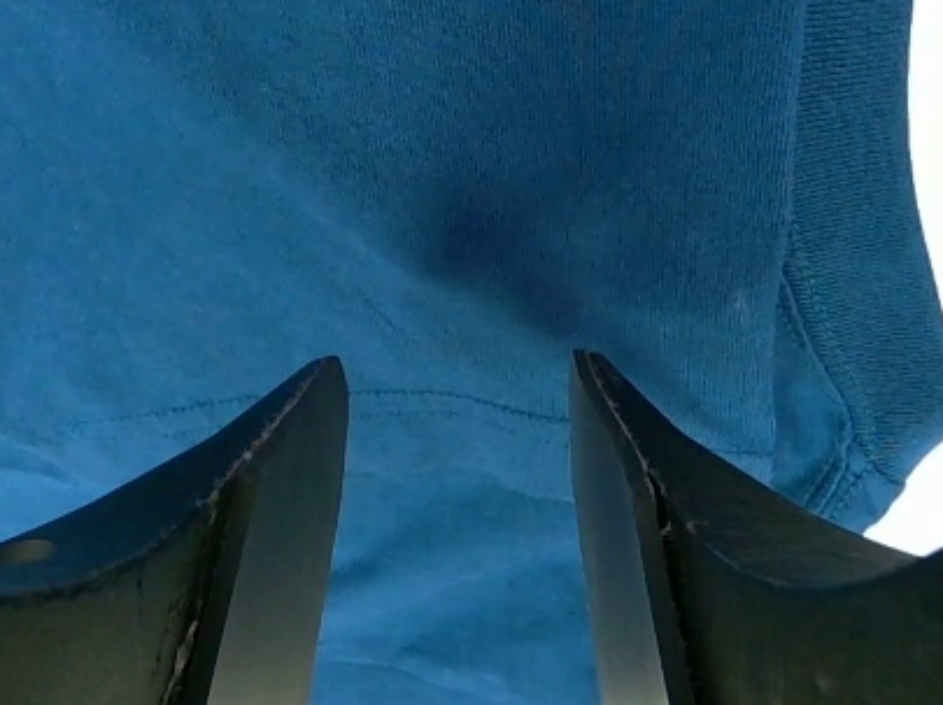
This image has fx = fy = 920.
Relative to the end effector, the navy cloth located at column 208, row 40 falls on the left.
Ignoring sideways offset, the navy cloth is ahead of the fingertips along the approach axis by 2.6 centimeters.
